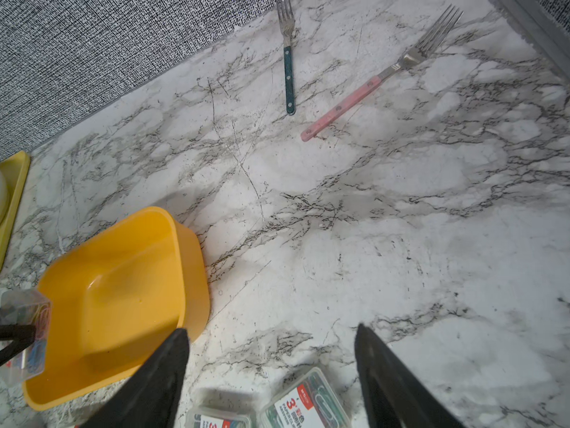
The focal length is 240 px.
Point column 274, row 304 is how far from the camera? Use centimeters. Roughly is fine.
About 28 centimeters from the camera.
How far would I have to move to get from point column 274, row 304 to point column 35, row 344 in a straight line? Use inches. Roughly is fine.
Just about 9 inches.
